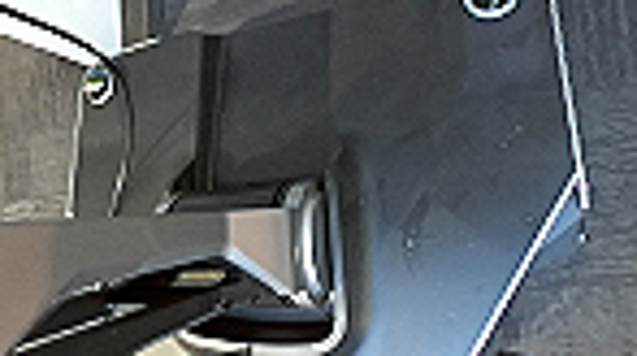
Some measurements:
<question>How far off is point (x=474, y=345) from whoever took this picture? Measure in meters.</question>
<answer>Its depth is about 0.360 m.</answer>
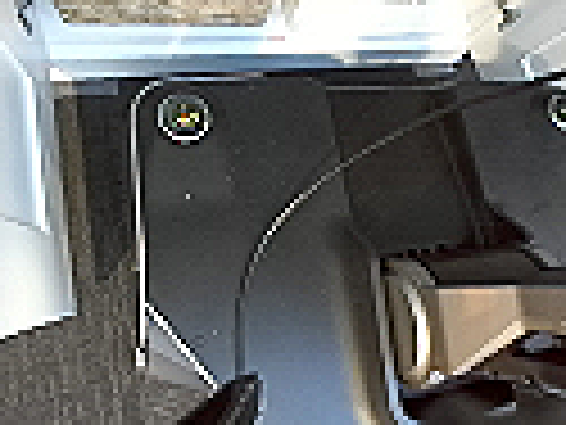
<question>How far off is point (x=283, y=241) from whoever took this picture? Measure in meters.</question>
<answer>Its depth is about 0.438 m.</answer>
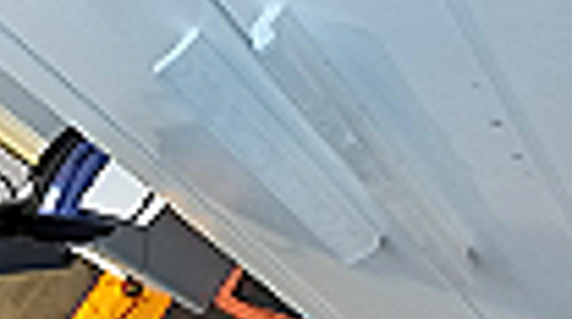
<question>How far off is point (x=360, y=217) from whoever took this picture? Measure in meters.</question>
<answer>Its depth is about 0.343 m.</answer>
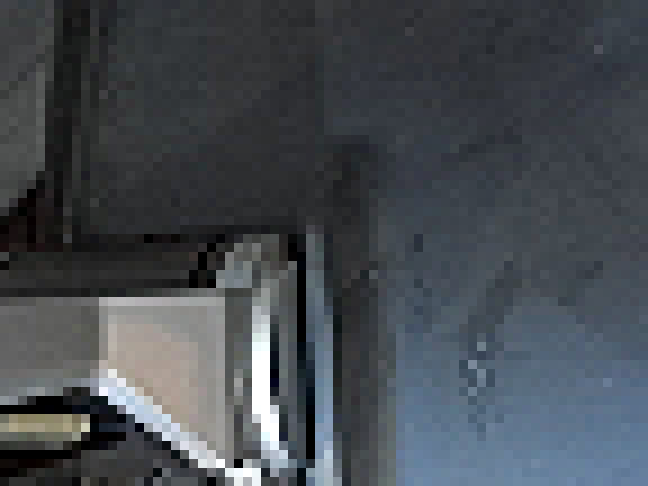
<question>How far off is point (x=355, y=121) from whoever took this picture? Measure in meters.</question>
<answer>Its depth is about 0.442 m.</answer>
